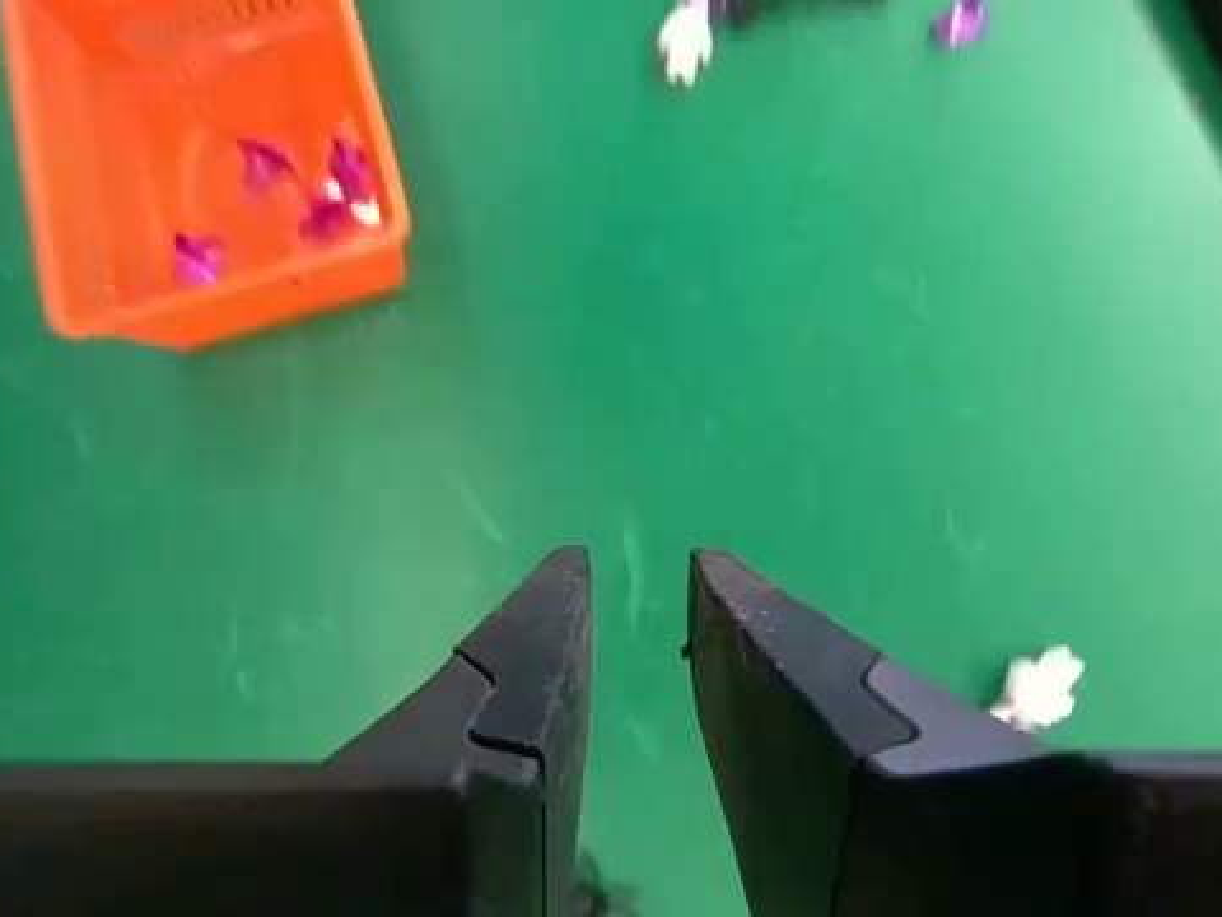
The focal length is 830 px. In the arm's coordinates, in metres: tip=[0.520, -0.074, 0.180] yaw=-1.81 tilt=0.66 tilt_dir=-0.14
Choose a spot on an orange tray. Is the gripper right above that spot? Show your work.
Orange tray: pixel (156, 80)
Spot straight below the gripper: (651, 665)
Error right in the picture ≈ -0.191 m
Error up in the picture ≈ 0.224 m
Picture right, in the arm's axes = (cos(yaw), sin(yaw)) = (cos(-1.81), sin(-1.81)) = (-0.237, -0.972)
Picture up, in the arm's axes = (-sin(yaw), cos(yaw)) = (0.972, -0.237)
Move = error right · picture right + error up · picture up = -0.191 · (-0.237, -0.972) + 0.224 · (0.972, -0.237) = (0.263, 0.133) m
Goal = tip + move = (0.520, -0.074) + (0.263, 0.133) = (0.783, 0.059) m
Distance to move = √(0.263² + 0.133²) = 0.295 m
Lined up (within 0.02 m)? 0.295 ≥ 0.02, so no
